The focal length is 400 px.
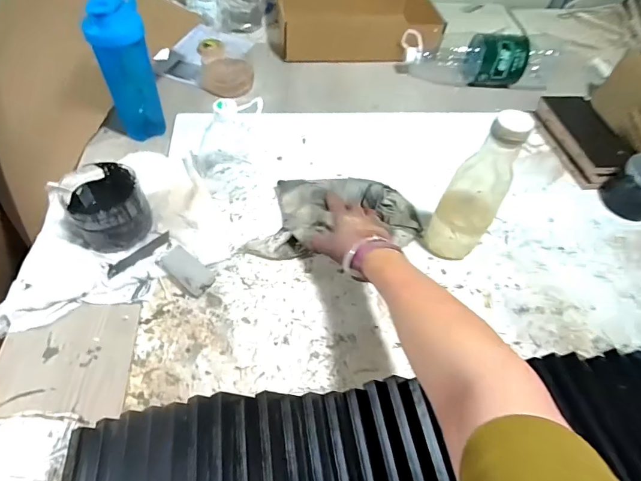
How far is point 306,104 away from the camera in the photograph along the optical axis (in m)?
0.90

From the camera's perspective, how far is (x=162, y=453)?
0.35 meters

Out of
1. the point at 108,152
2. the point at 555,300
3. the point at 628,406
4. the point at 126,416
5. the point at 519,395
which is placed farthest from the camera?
the point at 108,152

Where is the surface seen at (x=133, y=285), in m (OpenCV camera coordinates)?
(-0.258, 0.062, 0.534)

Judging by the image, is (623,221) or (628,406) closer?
(628,406)

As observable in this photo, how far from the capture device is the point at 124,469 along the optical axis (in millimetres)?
340

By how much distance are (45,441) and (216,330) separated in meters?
0.21

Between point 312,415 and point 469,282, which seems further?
point 469,282

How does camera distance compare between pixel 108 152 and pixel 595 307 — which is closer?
pixel 595 307

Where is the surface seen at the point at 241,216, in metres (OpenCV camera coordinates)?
(-0.127, -0.039, 0.628)

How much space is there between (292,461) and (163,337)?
0.766ft

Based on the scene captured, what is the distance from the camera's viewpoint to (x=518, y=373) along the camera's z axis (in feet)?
0.93

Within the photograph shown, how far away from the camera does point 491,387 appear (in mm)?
271

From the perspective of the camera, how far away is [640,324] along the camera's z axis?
0.59m

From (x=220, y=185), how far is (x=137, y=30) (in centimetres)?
26.5

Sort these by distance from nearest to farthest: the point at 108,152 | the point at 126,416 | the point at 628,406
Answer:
the point at 126,416
the point at 628,406
the point at 108,152

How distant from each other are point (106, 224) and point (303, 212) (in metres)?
0.27

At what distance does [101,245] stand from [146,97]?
11.14 inches

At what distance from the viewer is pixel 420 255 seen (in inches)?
24.43

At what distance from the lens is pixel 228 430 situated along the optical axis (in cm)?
36.7

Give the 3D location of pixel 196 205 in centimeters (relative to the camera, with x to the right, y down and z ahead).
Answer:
(-19.5, -5.5, 61.5)

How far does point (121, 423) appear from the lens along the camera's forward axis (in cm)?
36.1

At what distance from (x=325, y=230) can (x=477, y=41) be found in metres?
0.67
